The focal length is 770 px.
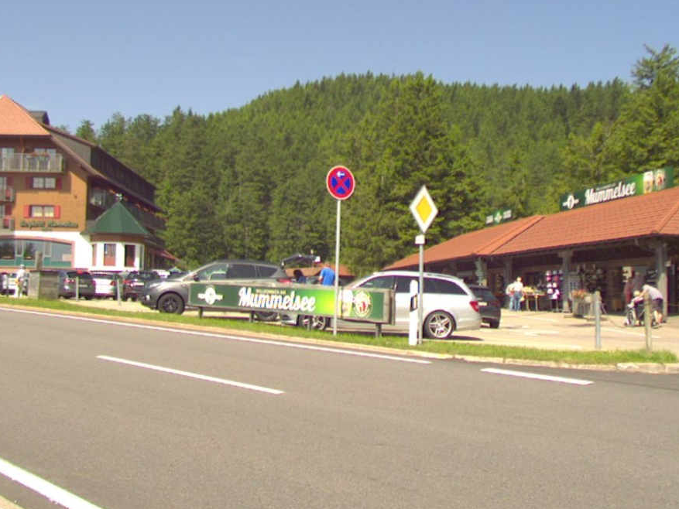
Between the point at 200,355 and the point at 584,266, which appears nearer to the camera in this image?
the point at 200,355

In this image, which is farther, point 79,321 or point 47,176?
point 47,176

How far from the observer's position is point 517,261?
4326cm

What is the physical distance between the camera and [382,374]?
10.1 m

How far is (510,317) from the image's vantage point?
35.5 m

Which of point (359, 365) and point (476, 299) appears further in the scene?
point (476, 299)

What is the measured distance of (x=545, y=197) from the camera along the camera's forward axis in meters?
76.2

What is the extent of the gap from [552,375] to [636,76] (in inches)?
2595

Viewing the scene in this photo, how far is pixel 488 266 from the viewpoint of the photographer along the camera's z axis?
45.8 metres

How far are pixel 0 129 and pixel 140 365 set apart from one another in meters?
74.1

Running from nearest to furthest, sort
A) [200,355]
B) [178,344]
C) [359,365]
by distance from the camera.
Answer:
1. [359,365]
2. [200,355]
3. [178,344]

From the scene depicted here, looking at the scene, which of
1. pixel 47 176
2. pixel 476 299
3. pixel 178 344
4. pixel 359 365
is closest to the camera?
pixel 359 365

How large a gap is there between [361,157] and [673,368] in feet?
227

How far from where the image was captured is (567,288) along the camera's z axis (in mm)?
35747

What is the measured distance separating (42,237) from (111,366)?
7215 cm

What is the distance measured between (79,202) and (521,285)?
53174 mm

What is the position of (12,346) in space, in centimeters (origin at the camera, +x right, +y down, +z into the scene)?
(-538, 147, 1245)

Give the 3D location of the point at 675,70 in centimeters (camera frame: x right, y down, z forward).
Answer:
(2868, -1531, 6758)

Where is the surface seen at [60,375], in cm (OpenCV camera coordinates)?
(-350, 147, 951)

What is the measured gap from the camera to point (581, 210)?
45.0 metres

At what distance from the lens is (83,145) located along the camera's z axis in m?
78.3

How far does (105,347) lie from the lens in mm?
12594

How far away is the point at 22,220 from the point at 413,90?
41.1 m
